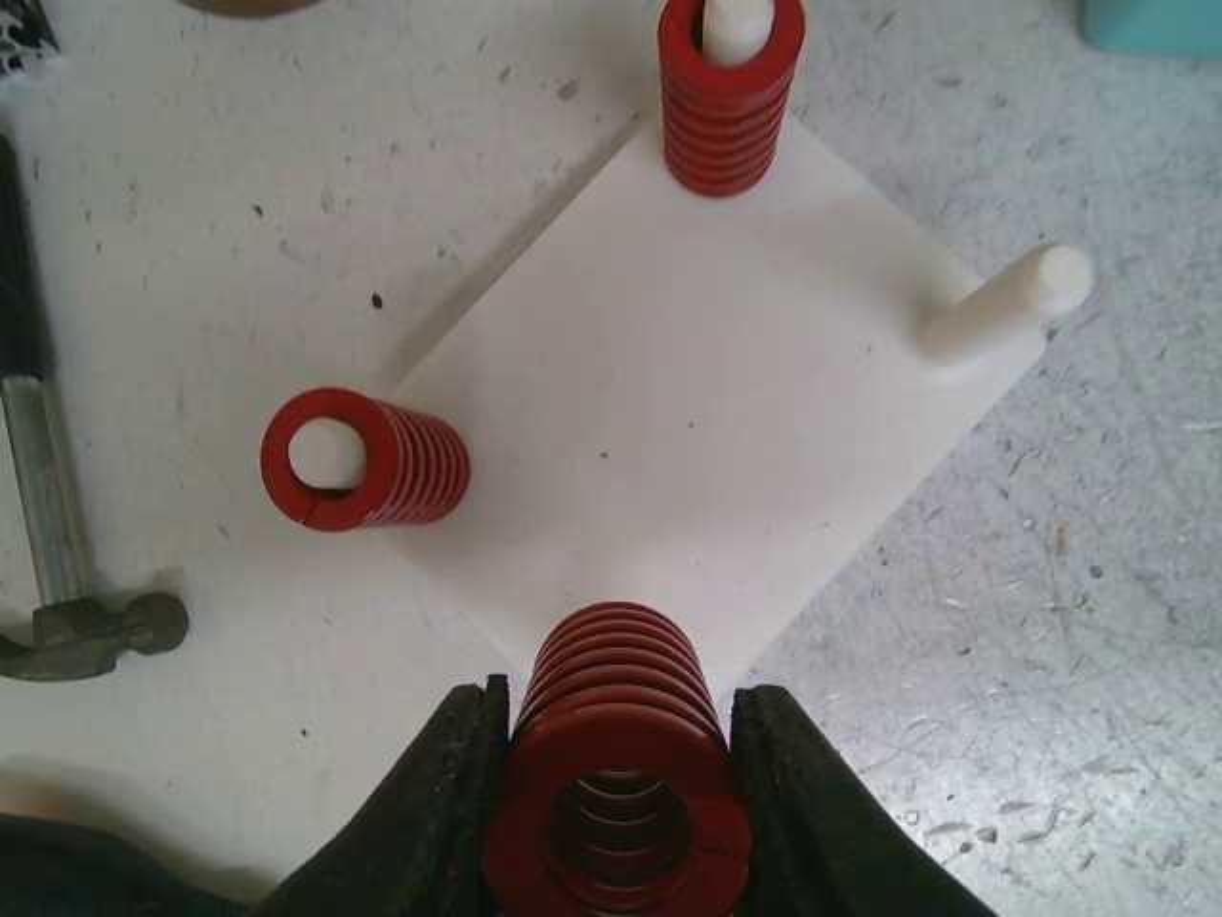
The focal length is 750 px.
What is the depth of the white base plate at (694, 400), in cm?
21.3
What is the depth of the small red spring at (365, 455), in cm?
15.0
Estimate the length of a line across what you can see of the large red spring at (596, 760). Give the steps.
Actual size ≈ 2.5 cm
Edge pixels: (510, 760), (728, 760)
Size in pixels = 728 - 510 = 218 px
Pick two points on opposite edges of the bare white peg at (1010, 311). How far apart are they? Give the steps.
Actual size ≈ 1.3 cm
Edge pixels: (992, 279), (1023, 334)
Size in pixels = √((1023 - 992)² + (334 - 279)²) = 63 px
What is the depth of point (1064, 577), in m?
0.202
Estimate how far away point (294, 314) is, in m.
0.221
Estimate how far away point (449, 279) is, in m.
0.219
